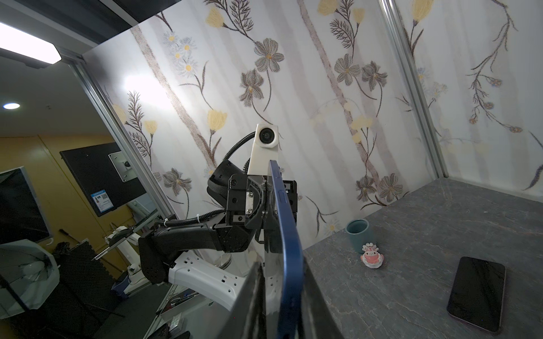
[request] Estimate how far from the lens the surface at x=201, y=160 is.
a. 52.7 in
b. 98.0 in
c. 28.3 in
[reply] c.
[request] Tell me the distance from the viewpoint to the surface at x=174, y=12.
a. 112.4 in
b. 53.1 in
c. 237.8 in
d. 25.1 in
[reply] d.
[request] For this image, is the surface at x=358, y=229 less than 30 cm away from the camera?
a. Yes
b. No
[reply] b.
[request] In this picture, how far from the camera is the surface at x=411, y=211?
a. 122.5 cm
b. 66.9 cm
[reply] b.
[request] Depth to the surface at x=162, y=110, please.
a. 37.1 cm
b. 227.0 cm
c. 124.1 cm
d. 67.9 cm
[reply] d.
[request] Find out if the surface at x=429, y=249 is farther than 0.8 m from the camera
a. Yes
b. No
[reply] b.
